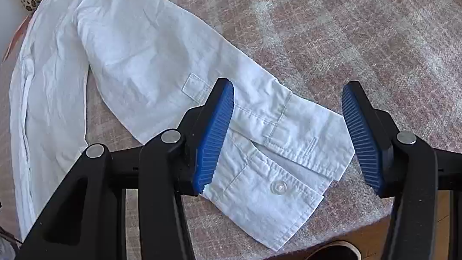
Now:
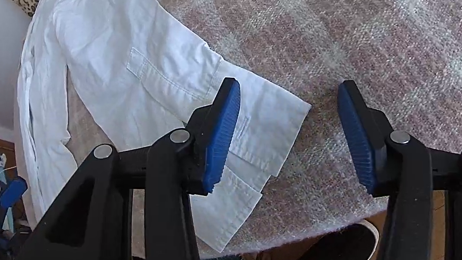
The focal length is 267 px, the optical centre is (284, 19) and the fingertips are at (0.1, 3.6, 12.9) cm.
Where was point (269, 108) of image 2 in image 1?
[334, 131]
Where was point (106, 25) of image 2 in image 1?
[146, 44]
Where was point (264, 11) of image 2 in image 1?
[329, 59]
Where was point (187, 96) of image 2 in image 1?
[259, 121]
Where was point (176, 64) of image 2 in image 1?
[247, 94]
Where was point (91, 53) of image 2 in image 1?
[130, 70]
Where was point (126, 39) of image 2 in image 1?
[179, 63]
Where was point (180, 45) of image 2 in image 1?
[251, 79]
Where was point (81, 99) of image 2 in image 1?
[112, 111]
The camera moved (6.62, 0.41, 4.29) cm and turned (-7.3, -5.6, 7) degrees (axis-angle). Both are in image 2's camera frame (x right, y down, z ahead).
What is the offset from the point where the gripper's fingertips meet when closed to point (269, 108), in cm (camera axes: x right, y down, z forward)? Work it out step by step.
Same point in image 1: (334, 131)
Lens distortion: large, but it mostly cancels out here
With the camera's turn undone = (334, 131) rotated by (7.3, 5.6, -7) degrees = (370, 87)
Shift in x = 370 − 269 = 101 px
Pixels from centre = 370 − 284 = 86 px
Depth = (focal length × move right − pixels from centre × move ahead) ÷ shift = (267 × 6.62 − 86 × 4.29) ÷ 101 = (1767.54 − 368.94) ÷ 101 = 1398.6 ÷ 101 = 13.8 cm
Right of the camera ≈ -0.8 cm
Down from the camera ≈ 4.8 cm
From the fingertips = (right, down, depth) − fingertips = (-0.8, 4.8, 13.8) − (0.1, 3.6, 12.9) = (-0.9, 1.2, 0.9) cm
Would closing now pinch that exact spot? maybe
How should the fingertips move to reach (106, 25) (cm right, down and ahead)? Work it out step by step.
Same point in image 1: (146, 44)
Lens distortion: too large to triangulate
Depth ≈ 21.8 cm
Right of the camera ≈ -17.4 cm
Down from the camera ≈ 0.5 cm
From the fingertips = (right, down, depth) − fingertips = (-17.4, 0.5, 21.8) − (0.1, 3.6, 12.9) = (-17.5, -3.1, 8.9) cm
Would closing now pinch that exact spot? no
